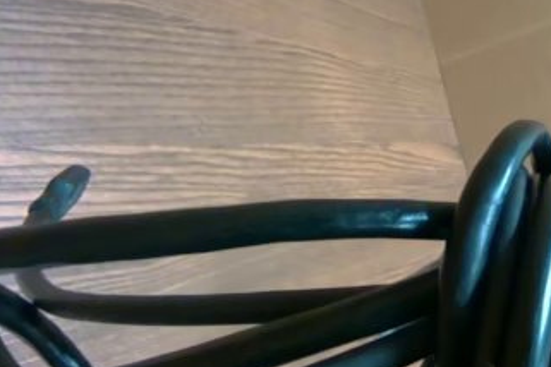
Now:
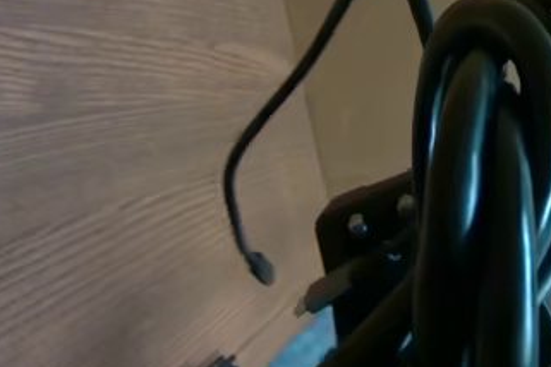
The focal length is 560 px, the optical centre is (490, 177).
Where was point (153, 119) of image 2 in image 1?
hidden
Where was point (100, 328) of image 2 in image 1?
out of view
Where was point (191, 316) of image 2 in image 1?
out of view
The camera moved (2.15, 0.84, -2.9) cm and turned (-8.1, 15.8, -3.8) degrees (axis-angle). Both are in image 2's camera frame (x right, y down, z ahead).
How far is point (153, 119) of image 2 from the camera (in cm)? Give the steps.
In image 1: hidden, so can't triangulate
Estimated depth: about 59.2 cm
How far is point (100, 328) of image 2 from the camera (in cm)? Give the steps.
In image 1: out of view, so can't triangulate
Estimated depth: about 48.3 cm
